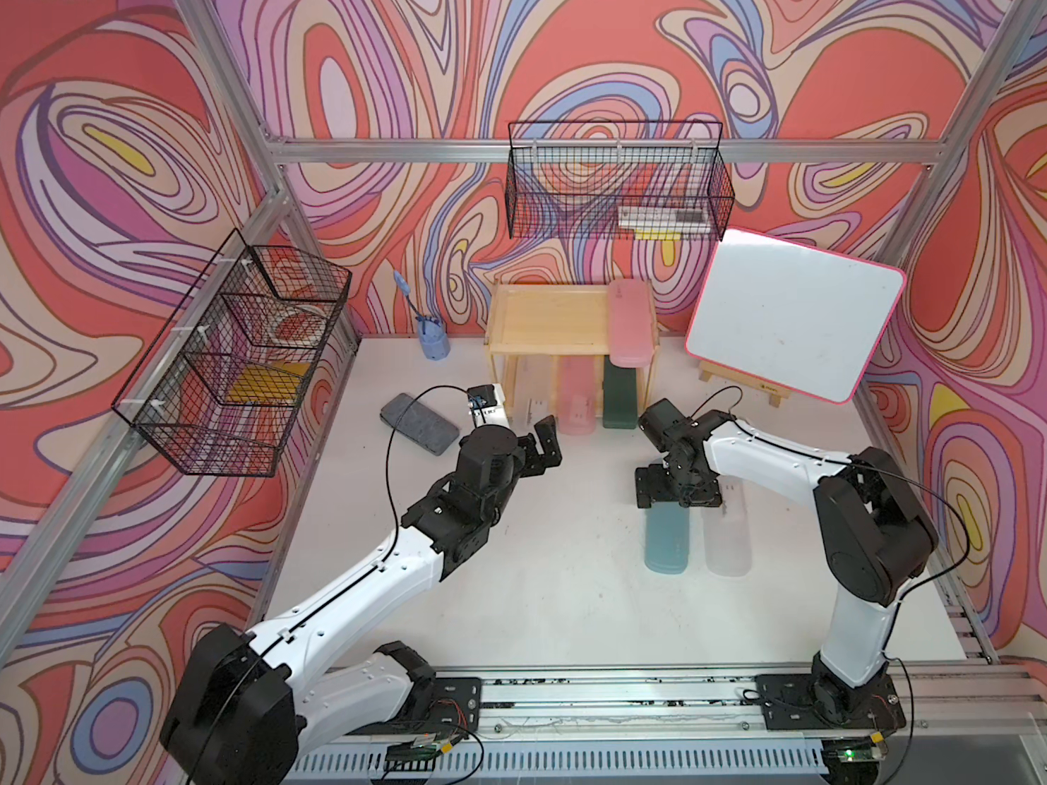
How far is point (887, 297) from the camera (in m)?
0.953
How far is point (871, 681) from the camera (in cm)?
63.9
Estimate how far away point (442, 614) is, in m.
0.834
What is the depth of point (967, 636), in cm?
83.5
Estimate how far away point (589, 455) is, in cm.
102.5
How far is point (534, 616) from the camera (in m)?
0.834
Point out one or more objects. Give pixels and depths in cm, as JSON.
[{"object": "blue giraffe pen holder", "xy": [435, 342], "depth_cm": 114.7}]
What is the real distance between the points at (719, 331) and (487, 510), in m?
0.665
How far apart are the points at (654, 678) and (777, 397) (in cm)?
59.6
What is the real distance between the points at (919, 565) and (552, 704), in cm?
53.8
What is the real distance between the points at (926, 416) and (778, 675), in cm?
57.1
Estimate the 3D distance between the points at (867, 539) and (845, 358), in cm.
59.3
